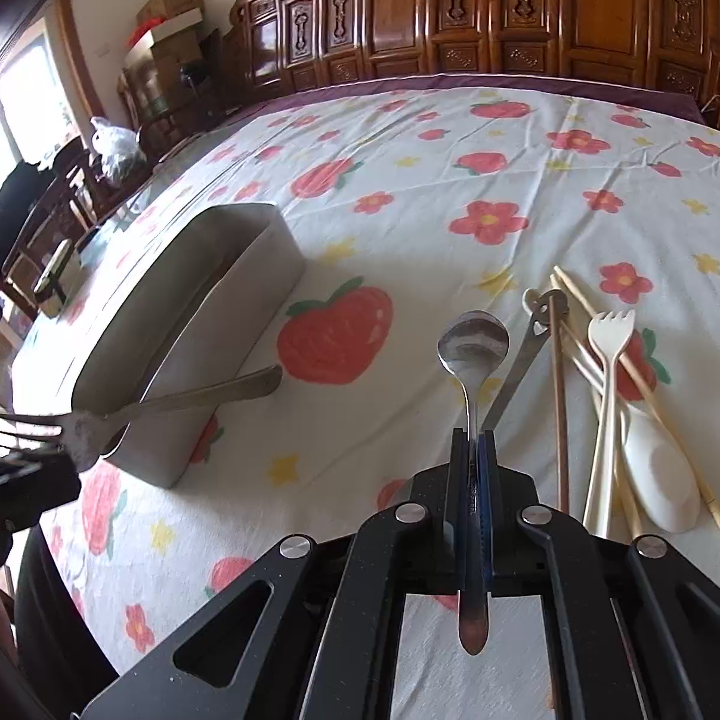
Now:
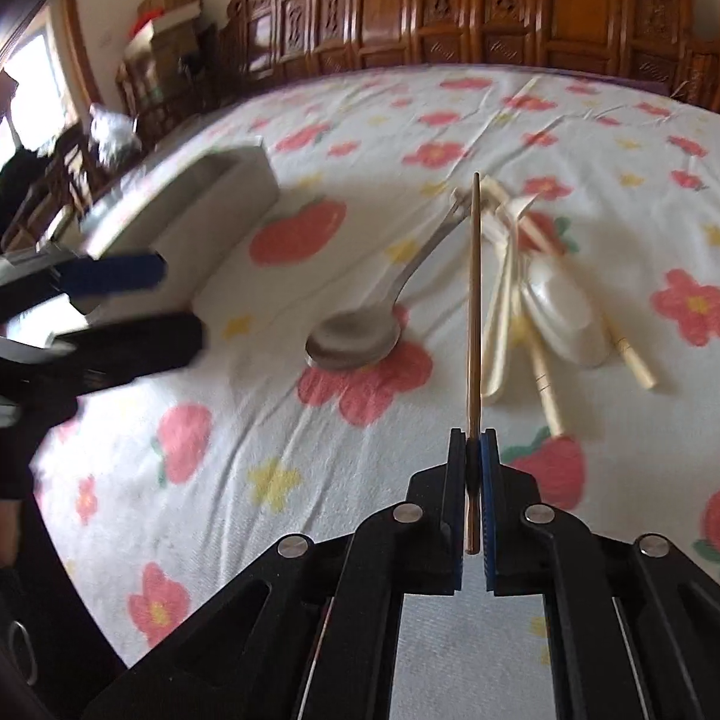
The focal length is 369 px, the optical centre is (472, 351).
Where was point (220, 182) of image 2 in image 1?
[231, 271]
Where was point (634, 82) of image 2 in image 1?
[663, 96]
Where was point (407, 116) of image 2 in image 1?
[442, 155]
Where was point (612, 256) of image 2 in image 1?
[701, 385]
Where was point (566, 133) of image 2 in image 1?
[629, 191]
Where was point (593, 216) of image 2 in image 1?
[680, 326]
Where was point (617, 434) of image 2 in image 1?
hidden
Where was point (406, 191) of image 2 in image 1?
[463, 281]
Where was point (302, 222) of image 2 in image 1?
[338, 318]
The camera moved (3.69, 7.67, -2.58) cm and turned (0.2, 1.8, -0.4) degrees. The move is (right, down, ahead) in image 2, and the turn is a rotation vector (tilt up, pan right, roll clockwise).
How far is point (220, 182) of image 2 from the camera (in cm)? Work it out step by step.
In image 1: (231, 271)
Lens distortion: too large to triangulate
Depth ~ 20.3 cm
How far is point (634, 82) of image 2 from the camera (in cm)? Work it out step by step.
In image 1: (663, 96)
Lens distortion: too large to triangulate
Depth ~ 78.3 cm
